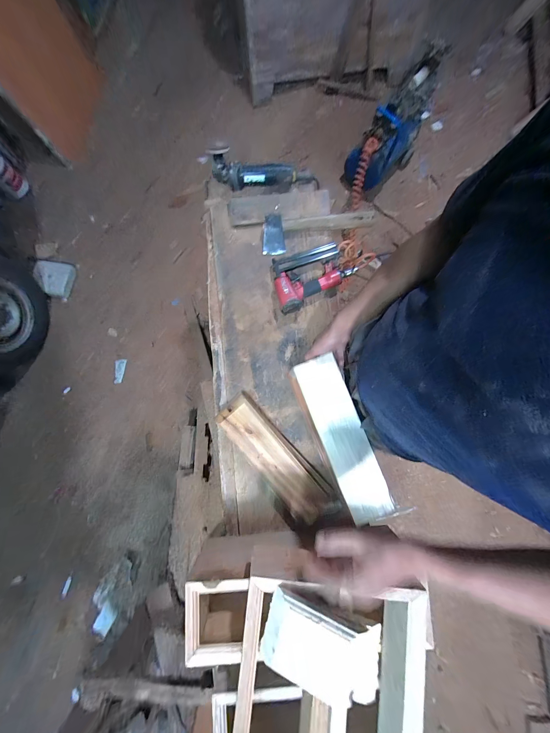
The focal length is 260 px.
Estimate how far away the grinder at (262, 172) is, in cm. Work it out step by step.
Edges: (206, 150), (317, 183)
Actual size: about 35.5 cm
Size in the image = sqrt((317 - 206)^2 + (183 - 150)^2) = 116 px
Distance from the camera = focal length * actual size / size in the image = 260 * 35.5 / 116 = 79.6 cm
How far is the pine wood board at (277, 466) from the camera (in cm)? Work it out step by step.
Edges: (227, 404), (324, 515)
Actual size: about 41.1 cm
Size in the image = sqrt((324 - 227)^2 + (515 - 404)^2) = 147 px
Distance from the camera = focal length * actual size / size in the image = 260 * 41.1 / 147 = 72.7 cm
